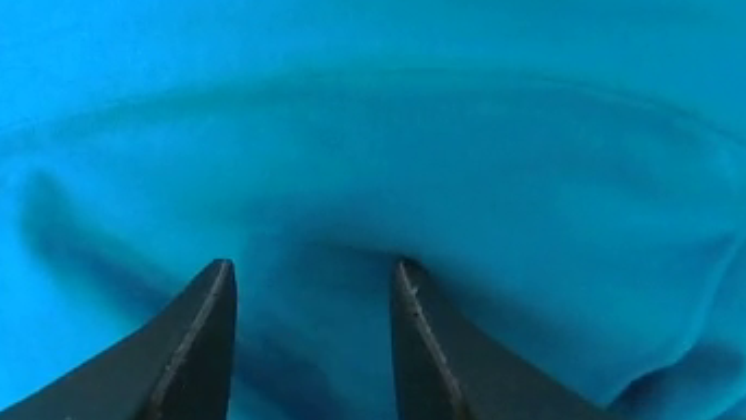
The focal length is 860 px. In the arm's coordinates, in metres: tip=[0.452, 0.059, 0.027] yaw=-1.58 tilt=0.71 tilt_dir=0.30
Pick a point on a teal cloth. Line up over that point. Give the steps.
Teal cloth: pixel (644, 55)
Where the gripper would land: (325, 260)
Gap right in the image ~ 0.053 m
Gap up in the image ~ 0.039 m
Image right, in the arm's axes = (cos(yaw), sin(yaw)) = (cos(-1.58), sin(-1.58)) = (-0.009, -1.000)
Image up, in the arm's axes = (-sin(yaw), cos(yaw)) = (1.000, -0.009)
Move = gap right * image right + gap up * image up = 0.053 * (-0.009, -1.000) + 0.039 * (1.000, -0.009) = (0.039, -0.053) m
Target = tip + move = (0.452, 0.059) + (0.039, -0.053) = (0.491, 0.006) m
Distance to move = sqrt(0.039**2 + (-0.053)**2) = 0.066 m
Lined up already (within 0.02 m)? 0.066 >= 0.02, so no
